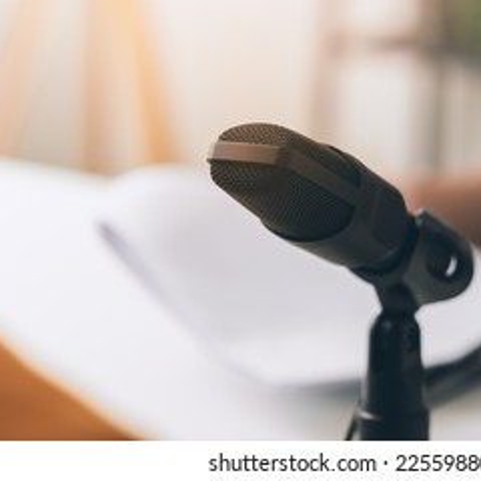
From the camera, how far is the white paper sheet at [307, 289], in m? 1.103 metres
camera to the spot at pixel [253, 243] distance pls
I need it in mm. 1124 millimetres
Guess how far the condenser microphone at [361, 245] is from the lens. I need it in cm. 74.5 centimetres
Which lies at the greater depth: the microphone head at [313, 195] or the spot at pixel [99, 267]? The spot at pixel [99, 267]
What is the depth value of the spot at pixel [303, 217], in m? 0.725 metres
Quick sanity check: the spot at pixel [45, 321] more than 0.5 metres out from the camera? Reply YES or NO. YES
